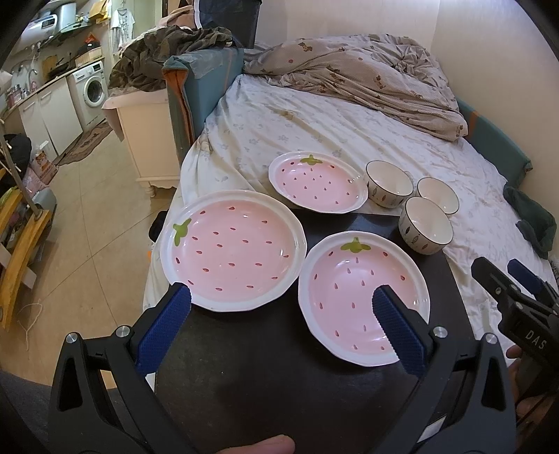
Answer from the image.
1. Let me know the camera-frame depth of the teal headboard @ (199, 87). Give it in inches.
In this image, the depth of the teal headboard @ (199, 87) is roughly 16.1 inches.
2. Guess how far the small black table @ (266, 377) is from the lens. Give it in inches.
As far as I can tell, the small black table @ (266, 377) is 7.7 inches from the camera.
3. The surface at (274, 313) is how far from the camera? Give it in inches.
Along the camera's viewing axis, the surface at (274, 313) is 9.8 inches out.
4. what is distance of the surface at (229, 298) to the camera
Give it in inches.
The scene depth at the surface at (229, 298) is 9.5 inches.
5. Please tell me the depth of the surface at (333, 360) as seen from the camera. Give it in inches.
Looking through the camera, the surface at (333, 360) is about 8.5 inches away.
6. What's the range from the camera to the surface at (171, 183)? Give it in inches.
From the lens, the surface at (171, 183) is about 35.3 inches away.
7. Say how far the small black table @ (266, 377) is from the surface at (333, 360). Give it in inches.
The small black table @ (266, 377) and the surface at (333, 360) sit about 3.3 inches from each other.
